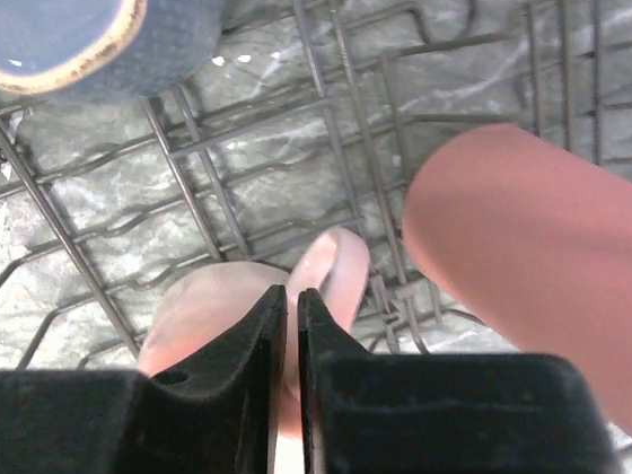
| farther from camera (point (621, 277) vs point (233, 128)) | point (233, 128) |
| depth order point (595, 286) vs point (418, 227) - farther | point (418, 227) |
| range point (418, 227) to point (595, 286) | 9.1 centimetres |
| estimated depth of point (254, 76) | 18.7 centimetres |
| camera-to-point (331, 145) distance | 20.5 centimetres |
